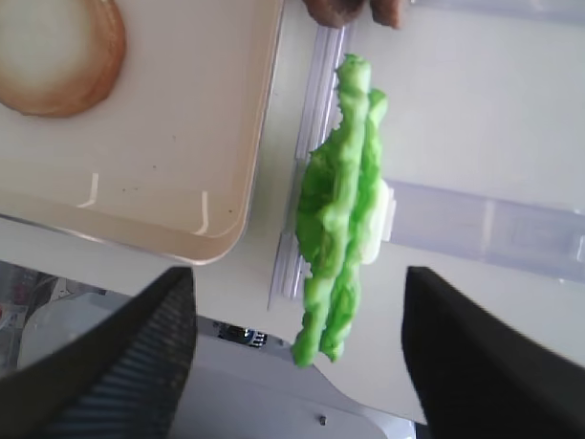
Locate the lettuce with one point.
x=341, y=227
